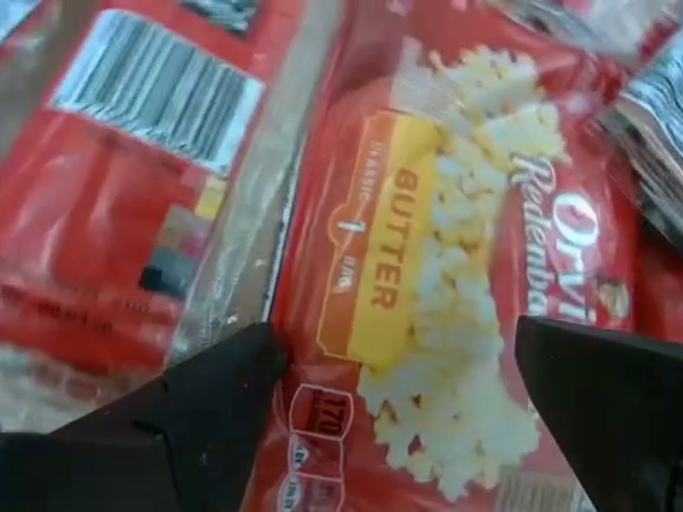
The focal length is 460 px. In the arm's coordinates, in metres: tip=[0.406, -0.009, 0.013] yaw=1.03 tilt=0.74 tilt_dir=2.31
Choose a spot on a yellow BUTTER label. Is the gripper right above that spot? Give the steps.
Yellow BUTTER label: pixel (392, 256)
Spot straight below the gripper: (382, 346)
Offset right in the image ≈ 0.002 m
Offset up in the image ≈ 0.022 m
Image right, in the arm's axes = (cos(yaw), sin(yaw)) = (cos(1.03), sin(1.03)) = (0.515, 0.857)
Image up, in the arm's axes = (-sin(yaw), cos(yaw)) = (-0.857, 0.515)
Move = offset right * image right + offset up * image up = 0.002 * (0.515, 0.857) + 0.022 * (-0.857, 0.515) = (-0.018, 0.013) m
New position = tip + move = (0.406, -0.009) + (-0.018, 0.013) = (0.388, 0.004) m
Distance to move = sqrt((-0.018)^2 + 0.013^2) = 0.022 m
Lined up (within 0.02 m)? 0.022 >= 0.02, so no
